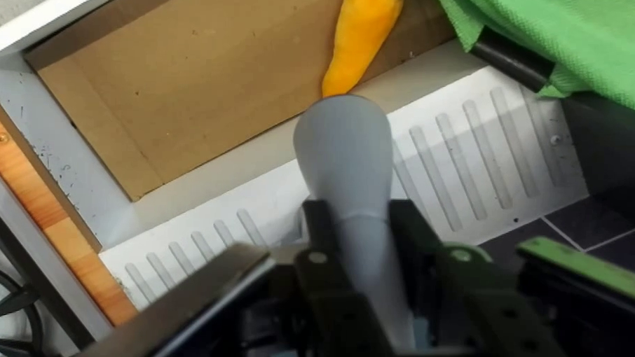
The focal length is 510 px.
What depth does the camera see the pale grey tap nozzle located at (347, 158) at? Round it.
0.17 meters.
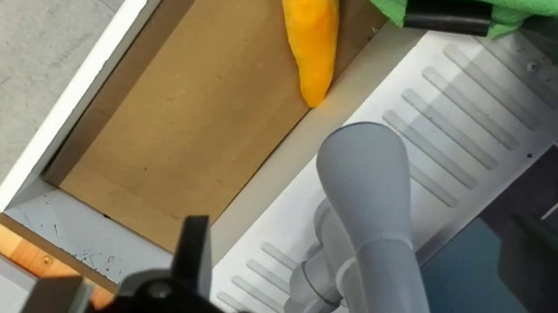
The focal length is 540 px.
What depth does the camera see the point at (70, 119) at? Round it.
0.39 meters.
